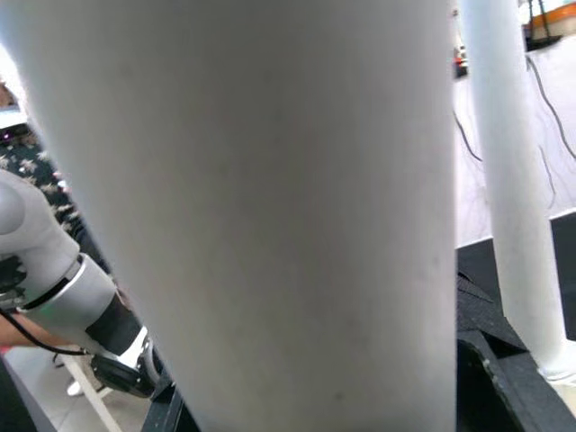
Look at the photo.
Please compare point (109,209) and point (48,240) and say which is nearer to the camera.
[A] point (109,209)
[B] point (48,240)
A
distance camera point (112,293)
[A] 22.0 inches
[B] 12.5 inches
B
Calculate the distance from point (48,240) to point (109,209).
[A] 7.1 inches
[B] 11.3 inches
B
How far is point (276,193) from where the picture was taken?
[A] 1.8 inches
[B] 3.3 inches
A
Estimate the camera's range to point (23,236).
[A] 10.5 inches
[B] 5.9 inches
A
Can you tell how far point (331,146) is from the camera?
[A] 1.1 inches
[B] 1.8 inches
B
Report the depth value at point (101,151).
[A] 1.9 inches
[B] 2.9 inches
A
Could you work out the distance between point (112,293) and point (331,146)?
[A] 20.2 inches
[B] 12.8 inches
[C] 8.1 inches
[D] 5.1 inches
B
